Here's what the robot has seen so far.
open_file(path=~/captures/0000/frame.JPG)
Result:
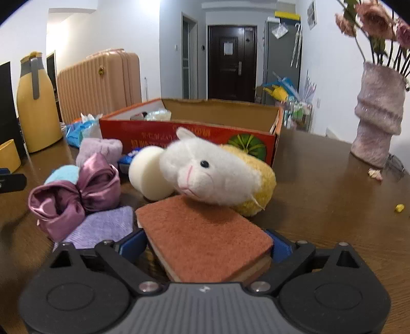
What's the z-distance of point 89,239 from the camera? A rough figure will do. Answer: Approx. 5 inches.
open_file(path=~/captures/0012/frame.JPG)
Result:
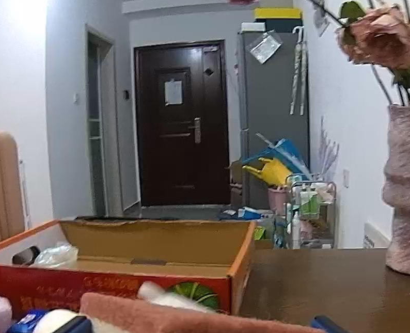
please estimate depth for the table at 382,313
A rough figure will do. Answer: Approx. 15 inches.
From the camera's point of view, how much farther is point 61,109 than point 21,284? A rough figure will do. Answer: Approx. 104 inches.
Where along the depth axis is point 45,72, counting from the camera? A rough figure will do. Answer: Approx. 108 inches.
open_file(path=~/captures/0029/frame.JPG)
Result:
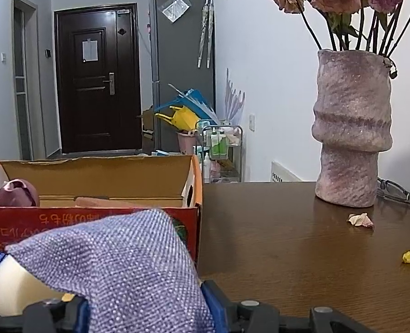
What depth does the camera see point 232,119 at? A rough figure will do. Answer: Approx. 93 inches.
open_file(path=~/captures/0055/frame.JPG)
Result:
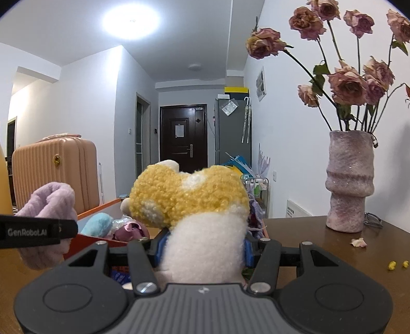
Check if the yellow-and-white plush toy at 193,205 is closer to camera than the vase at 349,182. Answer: Yes.
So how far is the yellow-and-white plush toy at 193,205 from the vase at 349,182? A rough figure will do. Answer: Approx. 16 inches.
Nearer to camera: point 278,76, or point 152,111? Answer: Point 278,76.
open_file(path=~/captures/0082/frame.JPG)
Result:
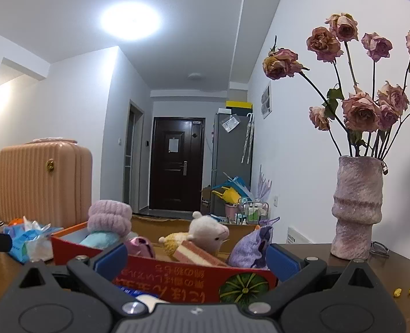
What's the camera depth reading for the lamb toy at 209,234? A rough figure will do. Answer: Approx. 12 inches.
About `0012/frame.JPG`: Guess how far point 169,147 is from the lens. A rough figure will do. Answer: Approx. 195 inches.
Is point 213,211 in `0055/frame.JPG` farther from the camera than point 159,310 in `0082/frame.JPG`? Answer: Yes.
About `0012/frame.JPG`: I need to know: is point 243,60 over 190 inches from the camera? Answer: No.
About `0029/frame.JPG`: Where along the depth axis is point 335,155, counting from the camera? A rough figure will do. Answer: Approx. 20 inches.
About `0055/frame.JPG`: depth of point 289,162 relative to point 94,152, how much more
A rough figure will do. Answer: Approx. 34 inches.
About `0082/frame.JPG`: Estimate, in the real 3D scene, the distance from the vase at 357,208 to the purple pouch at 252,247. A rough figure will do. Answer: Approx. 11 inches.
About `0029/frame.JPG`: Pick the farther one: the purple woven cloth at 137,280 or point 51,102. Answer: Point 51,102.
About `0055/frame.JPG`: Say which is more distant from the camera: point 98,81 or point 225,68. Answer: Point 225,68.
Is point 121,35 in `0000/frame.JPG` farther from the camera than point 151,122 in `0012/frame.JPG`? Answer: No.
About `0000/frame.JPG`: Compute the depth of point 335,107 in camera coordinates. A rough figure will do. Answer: Approx. 40 inches.
